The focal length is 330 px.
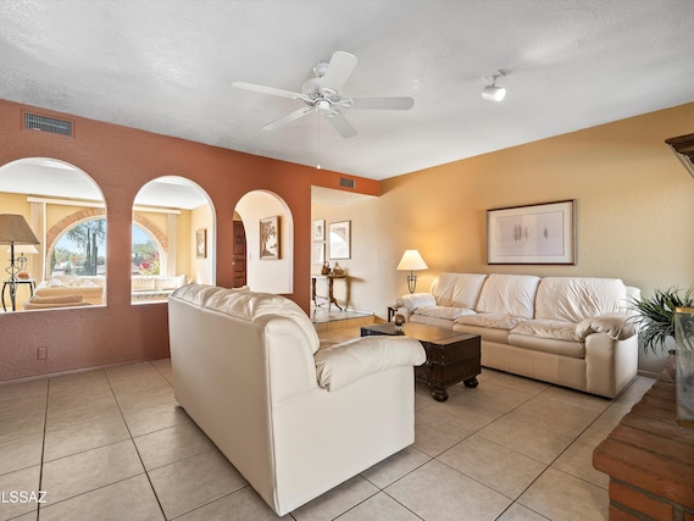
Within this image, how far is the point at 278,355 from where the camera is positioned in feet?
4.47

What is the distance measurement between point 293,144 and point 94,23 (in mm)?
2405

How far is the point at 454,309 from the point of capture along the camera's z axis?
4.26 m

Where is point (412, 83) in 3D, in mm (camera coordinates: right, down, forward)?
(547, -1496, 2843)

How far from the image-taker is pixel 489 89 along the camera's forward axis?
9.14ft

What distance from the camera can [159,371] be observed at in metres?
3.39

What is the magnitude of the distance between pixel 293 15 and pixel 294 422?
2.28 meters

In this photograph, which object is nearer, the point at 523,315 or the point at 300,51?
the point at 300,51

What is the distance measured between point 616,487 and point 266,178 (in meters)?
4.56

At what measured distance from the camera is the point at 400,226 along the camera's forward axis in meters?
5.94

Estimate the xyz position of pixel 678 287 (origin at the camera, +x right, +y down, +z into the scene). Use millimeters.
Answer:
(3146, 255, 3337)

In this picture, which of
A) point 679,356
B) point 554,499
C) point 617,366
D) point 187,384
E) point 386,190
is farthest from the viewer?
point 386,190

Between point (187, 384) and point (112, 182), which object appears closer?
point (187, 384)

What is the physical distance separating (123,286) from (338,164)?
337 centimetres

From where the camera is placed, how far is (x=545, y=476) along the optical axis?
184 cm

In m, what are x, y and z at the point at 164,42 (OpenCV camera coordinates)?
(-1.26, -1.49, 2.21)

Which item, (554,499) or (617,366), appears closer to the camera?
(554,499)

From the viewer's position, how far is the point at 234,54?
2366mm

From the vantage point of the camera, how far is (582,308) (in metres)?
3.61

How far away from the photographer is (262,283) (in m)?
6.36

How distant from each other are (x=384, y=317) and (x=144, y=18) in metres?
5.26

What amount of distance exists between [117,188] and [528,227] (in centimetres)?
491

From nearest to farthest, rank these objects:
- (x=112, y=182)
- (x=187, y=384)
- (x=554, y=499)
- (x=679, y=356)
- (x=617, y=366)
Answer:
(x=679, y=356) → (x=554, y=499) → (x=187, y=384) → (x=617, y=366) → (x=112, y=182)
